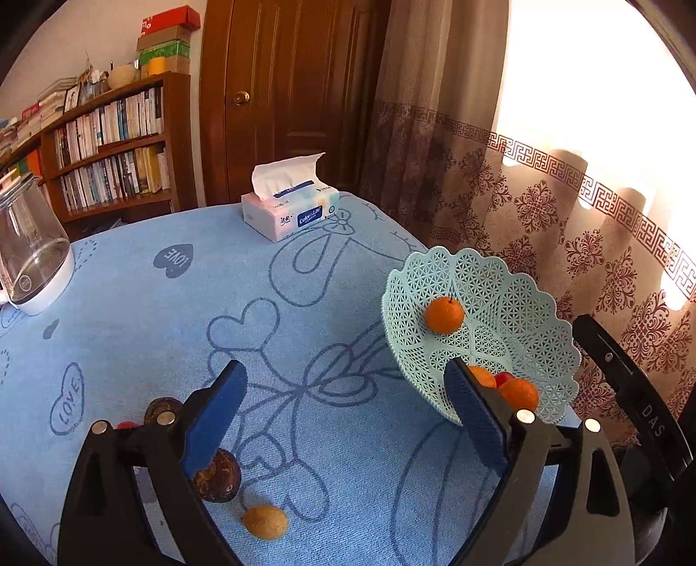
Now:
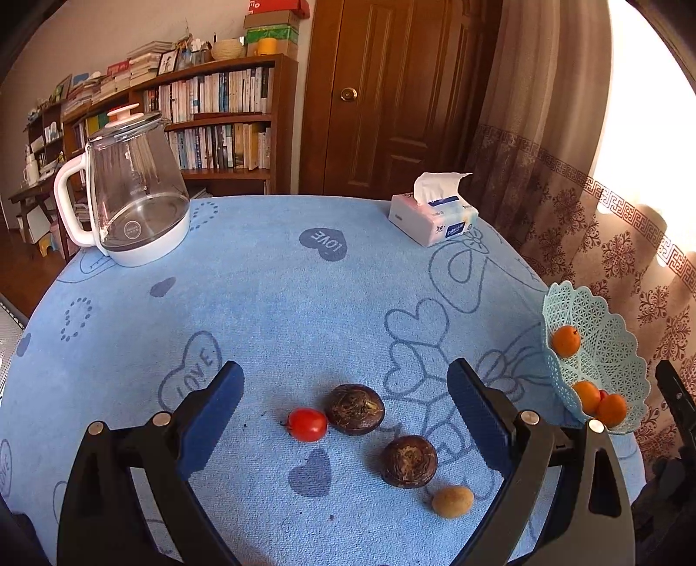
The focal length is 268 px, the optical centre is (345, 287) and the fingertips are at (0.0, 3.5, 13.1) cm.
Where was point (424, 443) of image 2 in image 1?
[221, 456]
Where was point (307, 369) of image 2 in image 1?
[137, 387]
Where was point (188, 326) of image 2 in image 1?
[63, 360]
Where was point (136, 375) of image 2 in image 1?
[37, 408]
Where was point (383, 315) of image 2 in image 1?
[207, 325]
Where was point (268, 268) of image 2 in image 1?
[119, 296]
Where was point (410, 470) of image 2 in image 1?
[205, 484]
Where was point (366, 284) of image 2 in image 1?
[198, 295]
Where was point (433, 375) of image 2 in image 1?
[250, 383]
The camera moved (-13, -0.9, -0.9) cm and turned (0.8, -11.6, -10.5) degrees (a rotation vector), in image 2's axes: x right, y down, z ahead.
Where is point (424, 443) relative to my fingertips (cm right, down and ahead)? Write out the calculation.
Same point in image 1: (221, 456)
Lens distortion: too large to triangulate
Estimated depth ≈ 15.9 cm
Right of the camera ≈ 5.6 cm
Down from the camera ≈ 10.9 cm
Offset = (right, down, depth) − fingertips = (5.6, 10.9, 15.9) − (0.0, 3.5, 13.1) = (5.6, 7.4, 2.8) cm
Between the fingers? no
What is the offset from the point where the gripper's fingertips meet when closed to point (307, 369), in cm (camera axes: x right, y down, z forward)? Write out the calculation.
Same point in image 1: (137, 387)
Lens distortion: too large to triangulate
Estimated depth ≈ 21.7 cm
Right of the camera ≈ -3.2 cm
Down from the camera ≈ 7.0 cm
Offset = (right, down, depth) − fingertips = (-3.2, 7.0, 21.7) − (0.0, 3.5, 13.1) = (-3.2, 3.5, 8.6) cm
Between the fingers? no
